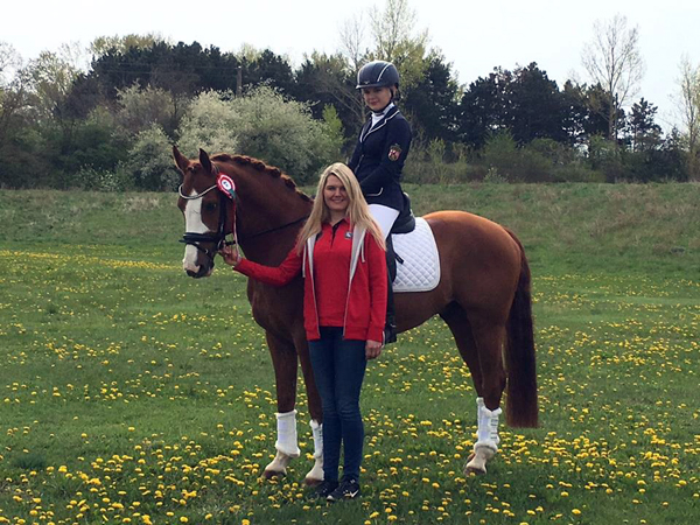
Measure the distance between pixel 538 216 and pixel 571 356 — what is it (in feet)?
84.7

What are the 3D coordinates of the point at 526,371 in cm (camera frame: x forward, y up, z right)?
(820, -110, 178)

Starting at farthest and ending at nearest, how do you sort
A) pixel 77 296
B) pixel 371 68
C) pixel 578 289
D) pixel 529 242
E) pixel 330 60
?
pixel 330 60 > pixel 529 242 > pixel 578 289 > pixel 77 296 > pixel 371 68

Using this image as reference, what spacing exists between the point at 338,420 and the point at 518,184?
4008 cm

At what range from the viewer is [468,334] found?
8.21m

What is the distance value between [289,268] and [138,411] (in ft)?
14.4

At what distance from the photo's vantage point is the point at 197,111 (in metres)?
59.0

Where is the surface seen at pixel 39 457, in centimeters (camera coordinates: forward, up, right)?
(766, -184, -293)

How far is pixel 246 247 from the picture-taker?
23.5 feet

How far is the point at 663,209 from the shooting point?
125 ft

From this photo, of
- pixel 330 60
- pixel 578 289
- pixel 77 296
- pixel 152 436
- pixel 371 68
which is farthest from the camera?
pixel 330 60

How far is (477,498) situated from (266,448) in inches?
94.8

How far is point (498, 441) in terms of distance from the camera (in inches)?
308

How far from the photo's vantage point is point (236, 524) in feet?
19.6

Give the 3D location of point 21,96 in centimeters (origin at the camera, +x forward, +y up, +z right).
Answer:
(5491, 1122, -2217)

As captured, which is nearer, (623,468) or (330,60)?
(623,468)

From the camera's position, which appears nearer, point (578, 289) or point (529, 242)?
point (578, 289)

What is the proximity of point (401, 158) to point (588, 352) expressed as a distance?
9235mm

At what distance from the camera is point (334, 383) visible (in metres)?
6.53

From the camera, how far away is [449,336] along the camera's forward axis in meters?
16.8

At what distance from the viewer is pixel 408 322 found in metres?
7.65

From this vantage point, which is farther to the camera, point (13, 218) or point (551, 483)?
point (13, 218)

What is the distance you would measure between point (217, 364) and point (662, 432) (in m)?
6.93
